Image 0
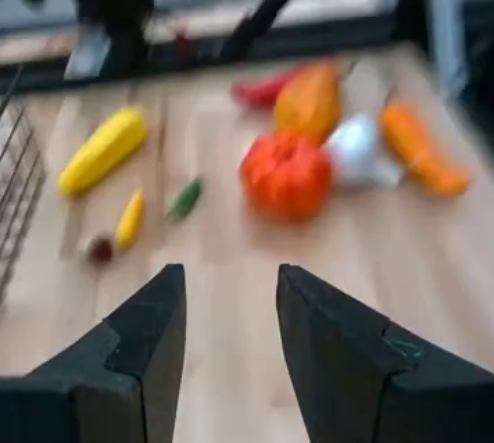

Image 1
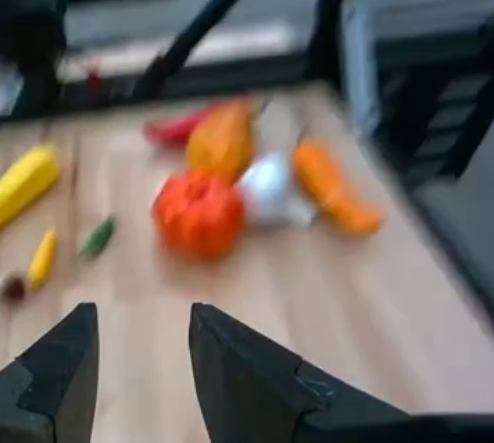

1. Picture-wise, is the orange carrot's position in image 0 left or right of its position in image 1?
right
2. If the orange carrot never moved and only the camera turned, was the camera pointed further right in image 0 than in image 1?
no
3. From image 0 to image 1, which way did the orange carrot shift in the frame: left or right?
left
